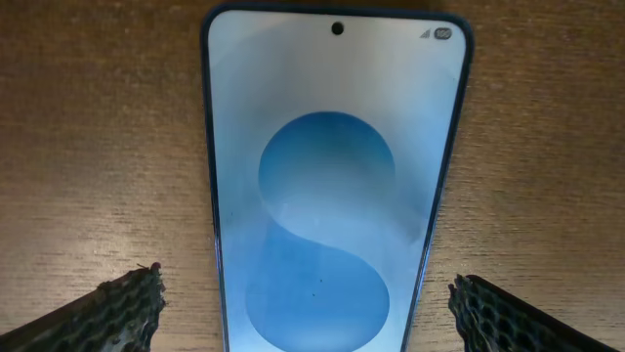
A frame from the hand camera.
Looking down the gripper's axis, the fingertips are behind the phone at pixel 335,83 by 2.7 cm.
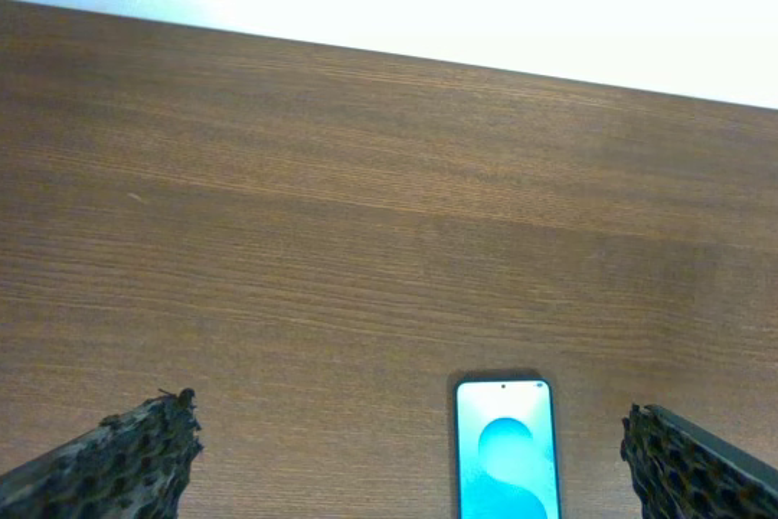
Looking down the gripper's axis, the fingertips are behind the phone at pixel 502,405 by 19.8 cm.
